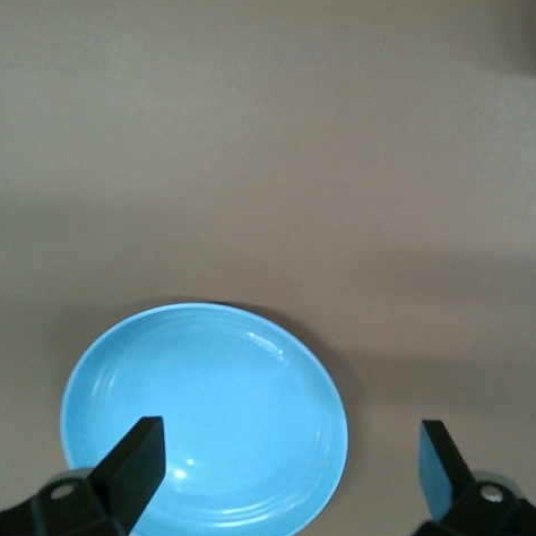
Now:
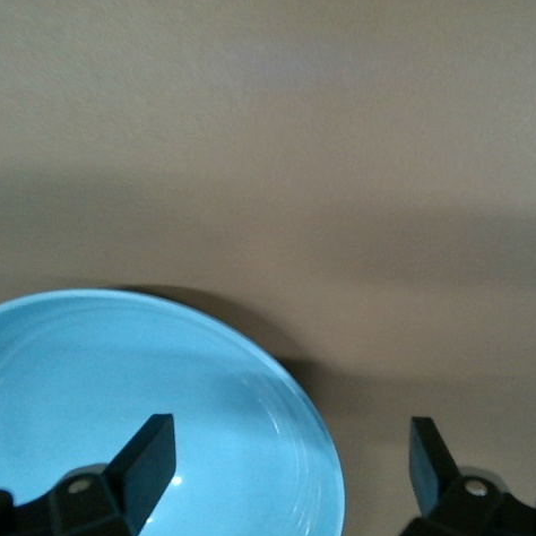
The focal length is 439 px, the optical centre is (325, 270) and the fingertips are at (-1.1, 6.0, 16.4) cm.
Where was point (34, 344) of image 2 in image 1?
[145, 342]
